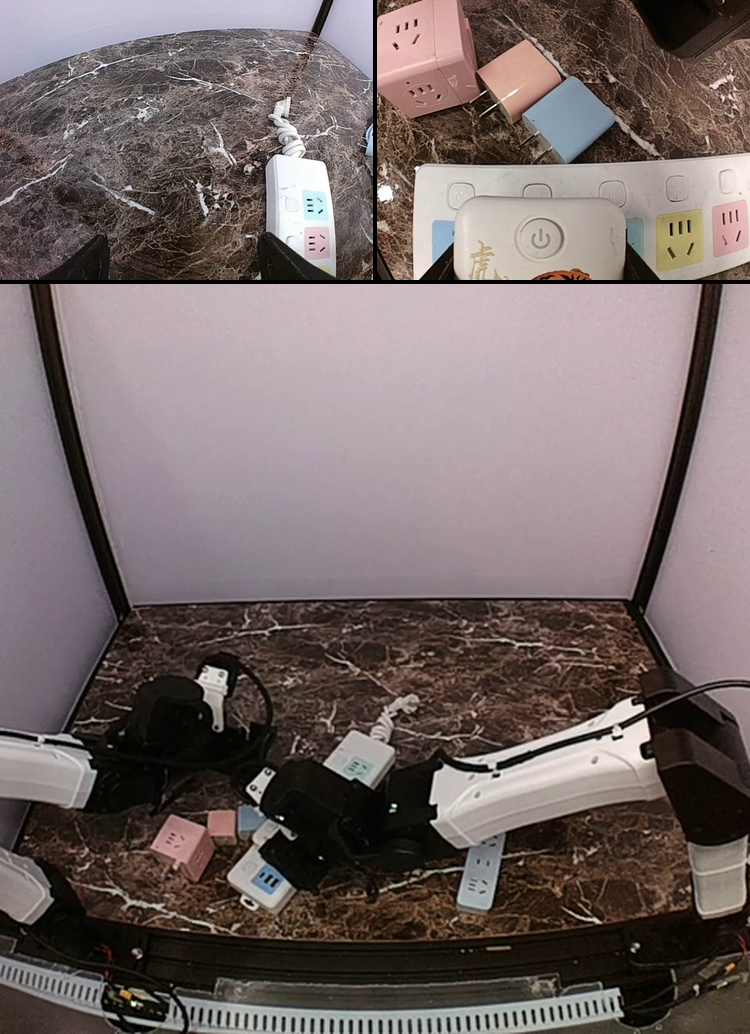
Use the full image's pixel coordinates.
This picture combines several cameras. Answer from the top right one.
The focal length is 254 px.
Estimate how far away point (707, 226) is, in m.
0.115
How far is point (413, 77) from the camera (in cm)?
12.4
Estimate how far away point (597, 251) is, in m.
0.064
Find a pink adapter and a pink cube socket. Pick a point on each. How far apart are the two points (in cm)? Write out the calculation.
Pink adapter: at (517, 80), depth ≈ 14.8 cm
Pink cube socket: at (421, 55), depth ≈ 12.1 cm
Difference in the image plane ≈ 5.1 cm
Depth difference = 14.8 − 12.1 = 2.7 cm
Straight-line distance = √(difference in the image plane² + depth difference²) = √(5.1² + 2.7²) = 5.8 cm
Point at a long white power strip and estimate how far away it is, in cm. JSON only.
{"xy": [693, 200], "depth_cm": 12.0}
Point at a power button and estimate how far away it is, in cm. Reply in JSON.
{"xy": [539, 244], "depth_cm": 6.3}
